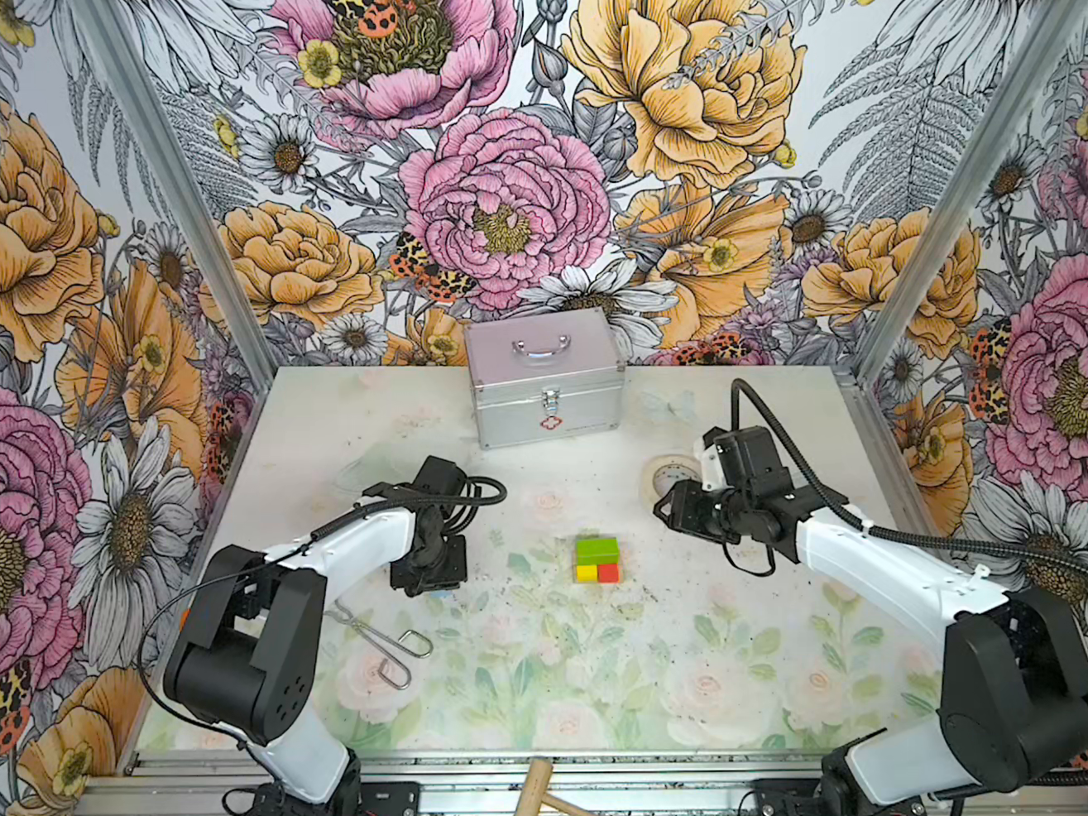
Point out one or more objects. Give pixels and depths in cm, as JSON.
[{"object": "wooden mallet", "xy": [533, 795], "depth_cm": 75.0}]
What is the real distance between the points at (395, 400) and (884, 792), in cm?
94.5
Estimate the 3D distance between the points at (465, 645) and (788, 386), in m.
0.789
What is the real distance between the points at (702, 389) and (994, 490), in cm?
49.1
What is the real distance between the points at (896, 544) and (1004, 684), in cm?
13.9
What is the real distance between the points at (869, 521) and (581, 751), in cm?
47.0
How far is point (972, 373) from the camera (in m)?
0.985
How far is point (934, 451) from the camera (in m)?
1.087
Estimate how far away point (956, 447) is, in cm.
102.2
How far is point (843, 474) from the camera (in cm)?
108.9
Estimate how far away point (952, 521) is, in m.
1.037
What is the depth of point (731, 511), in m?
0.748
